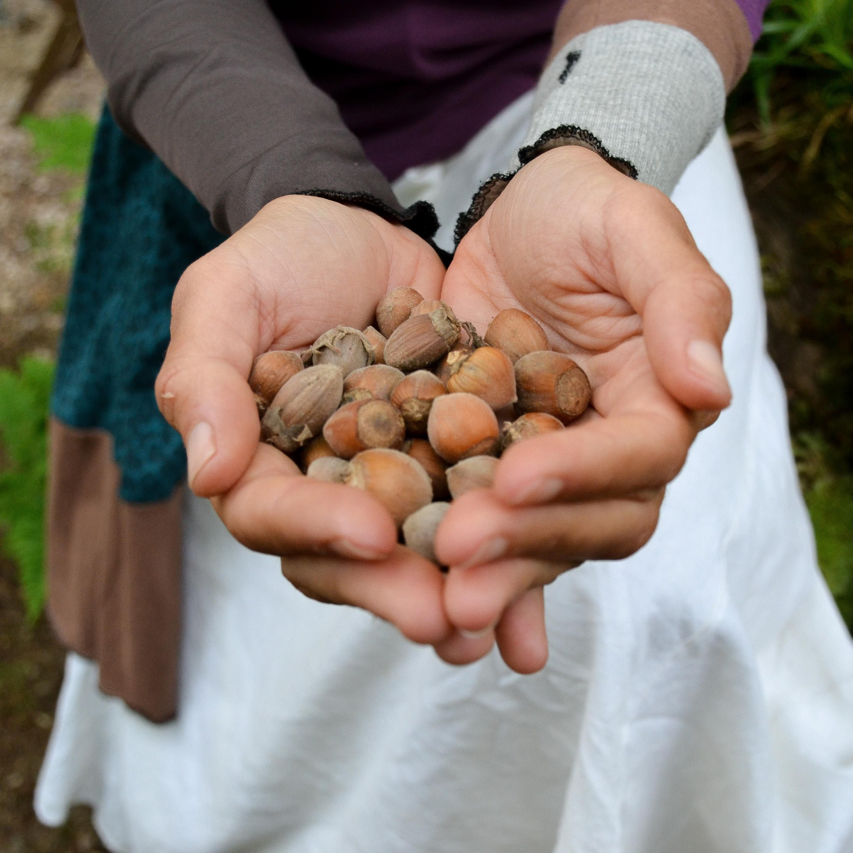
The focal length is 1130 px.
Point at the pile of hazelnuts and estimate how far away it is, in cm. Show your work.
Position in the image: (415, 405)
Opposite edges: (262, 423), (589, 387)
Span in the image = √((589 − 262)² + (423 − 387)²) = 329 px
Real span ≈ 8.0 cm
Depth = focal length × real span / span in the image = 1130 × 8.0 / 329 = 27.5 cm
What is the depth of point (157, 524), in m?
0.387
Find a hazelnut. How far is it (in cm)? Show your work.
Position in the image: (391, 480)
Opposite edges: (352, 459), (427, 502)
Span in the image = √((427 − 352)² + (502 − 459)²) = 86 px
Real span ≈ 1.9 cm
Depth = focal length × real span / span in the image = 1130 × 1.9 / 86 = 25.0 cm
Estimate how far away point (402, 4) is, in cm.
36.2
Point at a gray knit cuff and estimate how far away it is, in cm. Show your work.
Position in the image: (621, 105)
Opposite edges: (457, 221), (716, 62)
Span in the image = √((716 − 457)² + (221 − 62)²) = 304 px
Real span ≈ 8.4 cm
Depth = focal length × real span / span in the image = 1130 × 8.4 / 304 = 31.2 cm
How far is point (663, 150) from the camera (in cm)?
30.7
